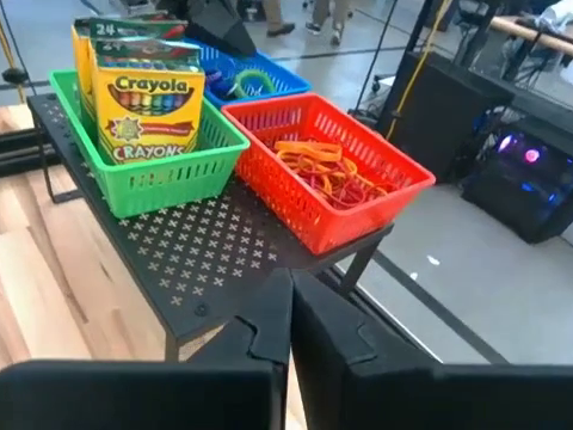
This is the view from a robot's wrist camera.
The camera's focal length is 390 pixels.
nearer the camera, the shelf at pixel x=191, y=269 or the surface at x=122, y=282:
the shelf at pixel x=191, y=269
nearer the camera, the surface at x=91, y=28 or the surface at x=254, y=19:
the surface at x=91, y=28
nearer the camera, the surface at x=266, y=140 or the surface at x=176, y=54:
the surface at x=176, y=54
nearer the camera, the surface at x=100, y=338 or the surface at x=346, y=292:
the surface at x=100, y=338
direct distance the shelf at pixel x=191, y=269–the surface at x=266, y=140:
165mm
